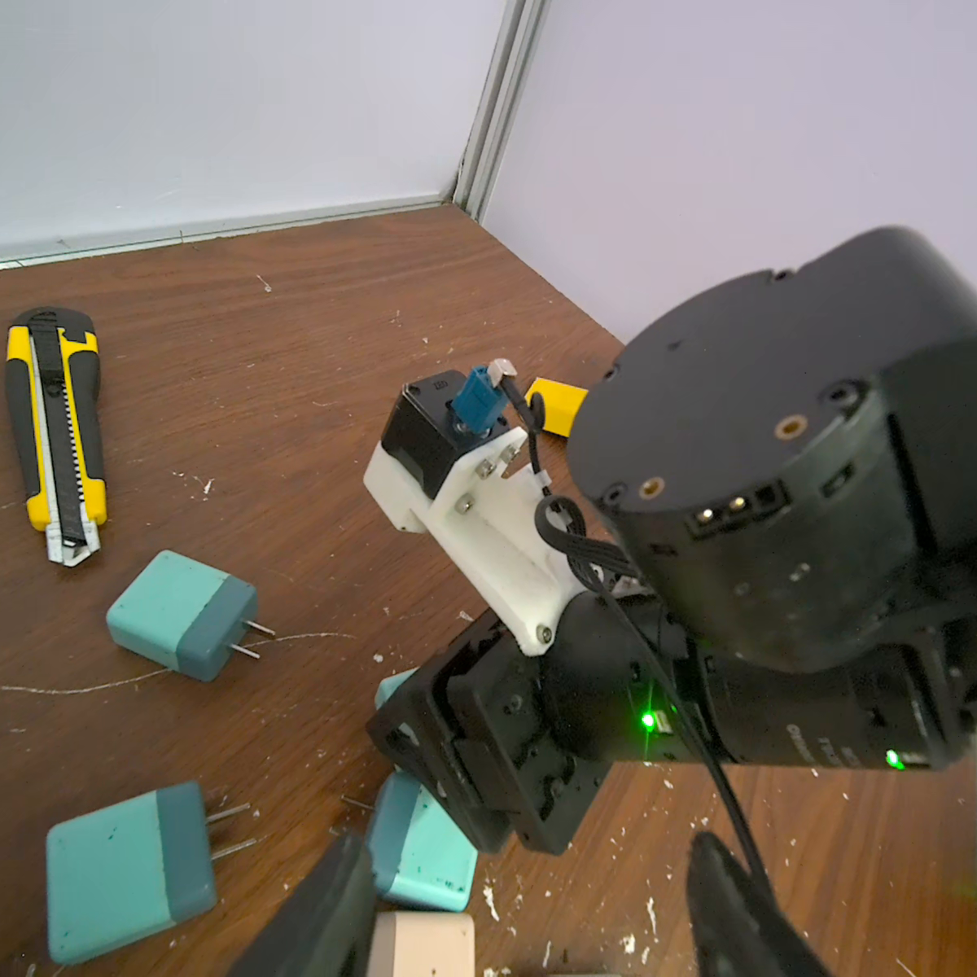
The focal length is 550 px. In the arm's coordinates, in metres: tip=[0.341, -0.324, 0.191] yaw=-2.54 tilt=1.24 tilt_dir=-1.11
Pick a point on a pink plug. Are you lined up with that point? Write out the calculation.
Pink plug: pixel (422, 944)
Where the gripper would land if lowered straight down: (363, 967)
Gap right in the image: about 0.016 m
Gap up in the image: about 0.004 m
Image right, in the arm's axes = (cos(yaw), sin(yaw)) = (cos(-2.54), sin(-2.54)) = (-0.824, -0.566)
Image up, in the arm's axes = (-sin(yaw), cos(yaw)) = (0.566, -0.824)
Move = gap right * image right + gap up * image up = 0.016 * (-0.824, -0.566) + 0.004 * (0.566, -0.824) = (-0.011, -0.012) m
New position = tip + move = (0.341, -0.324) + (-0.011, -0.012) = (0.330, -0.336) m
Length of the move = sqrt((-0.011)^2 + (-0.012)^2) = 0.016 m
Lined up (within 0.02 m)? 0.016 < 0.02, so yes
